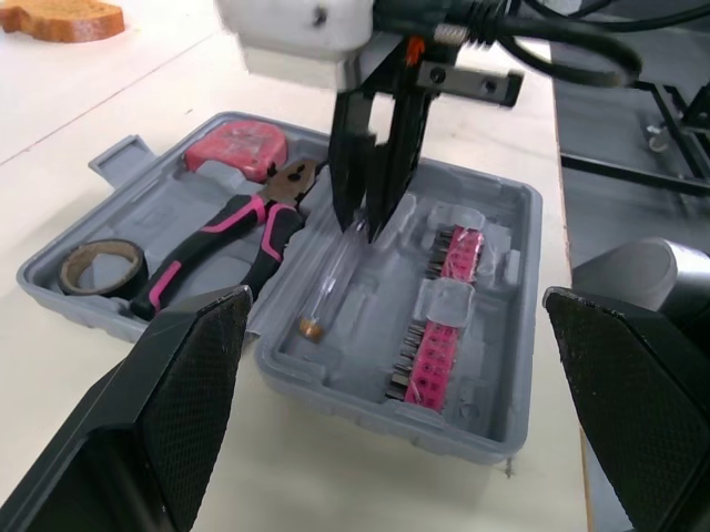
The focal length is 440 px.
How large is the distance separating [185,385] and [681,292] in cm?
41.5

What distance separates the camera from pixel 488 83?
0.165 m

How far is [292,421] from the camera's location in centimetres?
18.4

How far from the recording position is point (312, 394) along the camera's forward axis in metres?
0.178

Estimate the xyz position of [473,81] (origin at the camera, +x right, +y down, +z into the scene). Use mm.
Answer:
(45, -71, 165)

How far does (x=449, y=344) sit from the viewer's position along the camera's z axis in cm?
20.5

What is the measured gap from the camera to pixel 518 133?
401 millimetres

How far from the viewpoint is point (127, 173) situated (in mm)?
269

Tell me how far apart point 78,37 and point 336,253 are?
418mm

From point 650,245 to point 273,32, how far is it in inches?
15.82

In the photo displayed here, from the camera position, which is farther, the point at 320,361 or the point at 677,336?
the point at 320,361

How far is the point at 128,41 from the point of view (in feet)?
1.563

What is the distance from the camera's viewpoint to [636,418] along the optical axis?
7.0cm

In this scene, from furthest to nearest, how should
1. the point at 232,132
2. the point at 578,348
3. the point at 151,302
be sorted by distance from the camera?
the point at 232,132 > the point at 151,302 > the point at 578,348

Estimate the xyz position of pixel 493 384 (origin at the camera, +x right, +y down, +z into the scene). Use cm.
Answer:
(6.3, 5.5, 20.1)

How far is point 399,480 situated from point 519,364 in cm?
7.7

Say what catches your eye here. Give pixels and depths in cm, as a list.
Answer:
- pliers (229, 239): 24.8 cm
- tape measure (235, 147): 30.0 cm
- tape roll (102, 267): 22.6 cm
